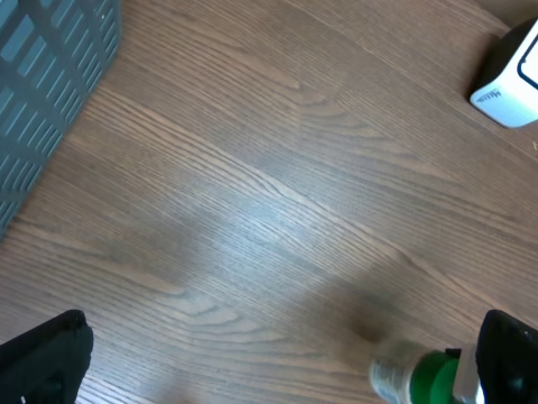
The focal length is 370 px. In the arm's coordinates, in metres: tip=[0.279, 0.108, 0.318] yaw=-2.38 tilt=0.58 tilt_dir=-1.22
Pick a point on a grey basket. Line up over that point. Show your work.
Grey basket: pixel (2, 82)
Where the gripper would land: (192, 252)
Error right in the image ≈ -0.117 m
Error up in the image ≈ 0.105 m
Image right, in the arm's axes = (cos(yaw), sin(yaw)) = (cos(-2.38), sin(-2.38)) = (-0.724, -0.690)
Image up, in the arm's axes = (-sin(yaw), cos(yaw)) = (0.690, -0.724)
Move = error right × image right + error up × image up = -0.117 × (-0.724, -0.690) + 0.105 × (0.690, -0.724) = (0.157, 0.005) m
New position = tip + move = (0.279, 0.108) + (0.157, 0.005) = (0.436, 0.113) m
Distance to move = √(0.157² + 0.005²) = 0.157 m
Already lined up (within 0.02 m)? 0.157 ≥ 0.02, so no
